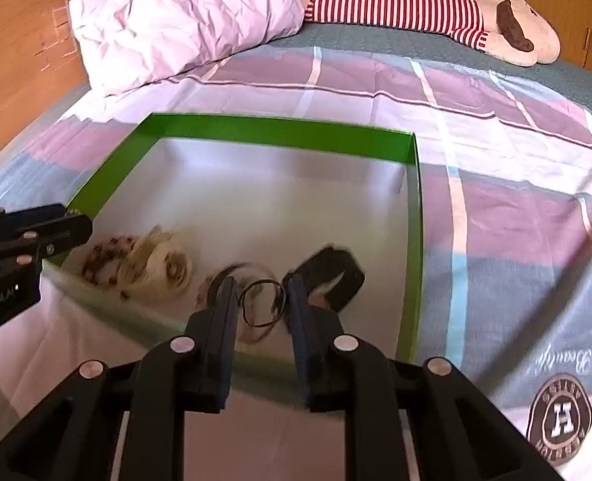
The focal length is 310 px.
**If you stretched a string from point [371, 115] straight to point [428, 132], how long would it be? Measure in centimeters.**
The distance is about 8.4 cm.

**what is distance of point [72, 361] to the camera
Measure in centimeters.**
Depth: 19.7 cm.

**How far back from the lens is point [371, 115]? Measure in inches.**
Close to 15.7 in.

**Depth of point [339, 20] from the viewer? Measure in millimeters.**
It's 717 mm away.

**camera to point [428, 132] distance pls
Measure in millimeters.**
Around 370 mm.

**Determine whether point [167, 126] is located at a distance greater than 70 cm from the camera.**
no

